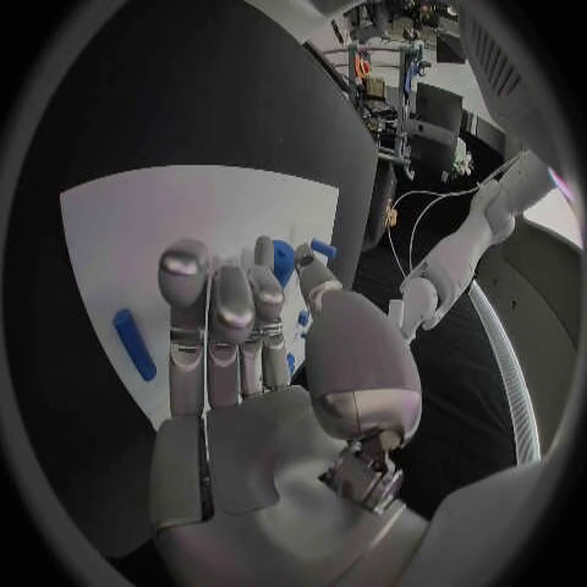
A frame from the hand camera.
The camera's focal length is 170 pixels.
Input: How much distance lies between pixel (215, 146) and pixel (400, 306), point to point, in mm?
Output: 362 millimeters
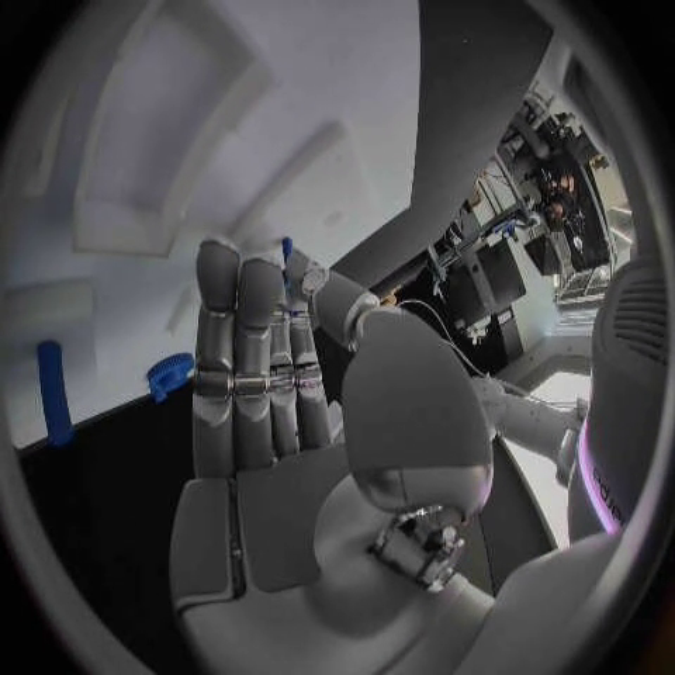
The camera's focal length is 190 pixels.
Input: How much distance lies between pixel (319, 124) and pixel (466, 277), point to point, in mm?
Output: 1249 millimeters
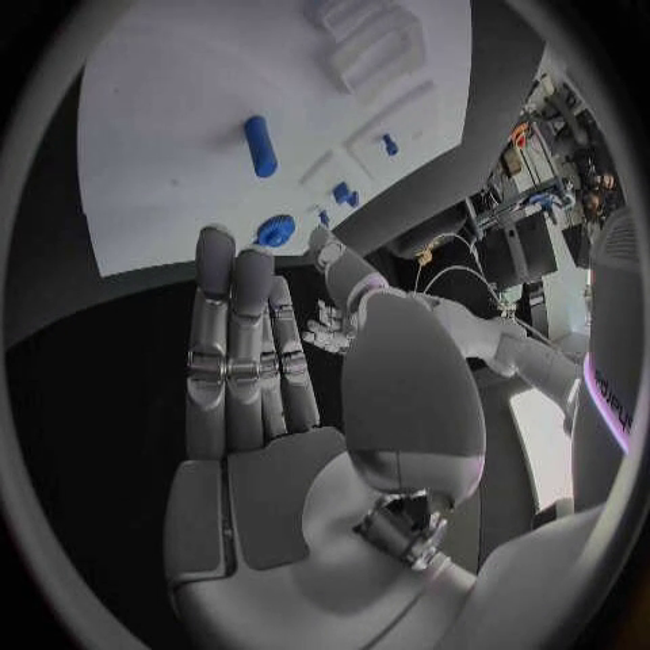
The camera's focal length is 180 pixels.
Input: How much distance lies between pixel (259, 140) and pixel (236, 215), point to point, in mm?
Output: 127 millimeters
